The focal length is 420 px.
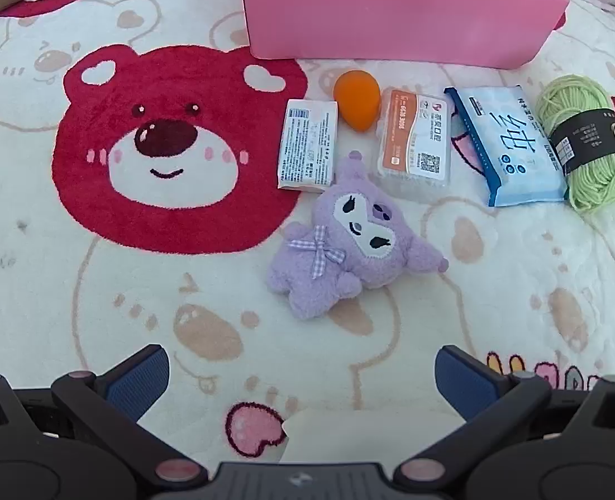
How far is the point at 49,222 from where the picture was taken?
297 mm

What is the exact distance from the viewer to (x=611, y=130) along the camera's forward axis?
0.270 metres

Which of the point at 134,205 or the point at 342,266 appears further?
the point at 134,205

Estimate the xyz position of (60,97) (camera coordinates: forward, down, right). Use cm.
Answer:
(34.2, -15.2, -24.4)

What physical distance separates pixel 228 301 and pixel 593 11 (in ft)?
2.005

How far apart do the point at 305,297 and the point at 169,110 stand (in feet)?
0.675

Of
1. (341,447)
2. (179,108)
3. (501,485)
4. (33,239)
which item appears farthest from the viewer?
(179,108)

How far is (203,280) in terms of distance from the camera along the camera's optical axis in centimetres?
28.6

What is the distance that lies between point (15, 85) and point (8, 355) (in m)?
0.295

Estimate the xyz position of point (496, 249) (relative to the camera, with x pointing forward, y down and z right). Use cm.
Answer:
(30.2, -0.1, 14.7)

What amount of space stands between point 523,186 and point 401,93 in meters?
0.125

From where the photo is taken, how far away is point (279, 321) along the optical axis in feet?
0.912

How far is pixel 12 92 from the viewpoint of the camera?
0.346m

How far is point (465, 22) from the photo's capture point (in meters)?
0.306

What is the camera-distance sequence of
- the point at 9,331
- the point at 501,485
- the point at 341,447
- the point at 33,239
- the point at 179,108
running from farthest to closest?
the point at 179,108
the point at 33,239
the point at 9,331
the point at 341,447
the point at 501,485

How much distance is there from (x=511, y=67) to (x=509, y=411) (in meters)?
0.397

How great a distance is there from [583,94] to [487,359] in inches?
9.31

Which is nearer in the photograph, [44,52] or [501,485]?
[501,485]

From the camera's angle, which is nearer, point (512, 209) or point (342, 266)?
point (342, 266)

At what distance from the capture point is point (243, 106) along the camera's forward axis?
0.341 m

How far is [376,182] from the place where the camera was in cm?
31.2

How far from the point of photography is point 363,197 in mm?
279

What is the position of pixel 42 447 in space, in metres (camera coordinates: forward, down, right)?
(0.058, 0.036, -0.048)
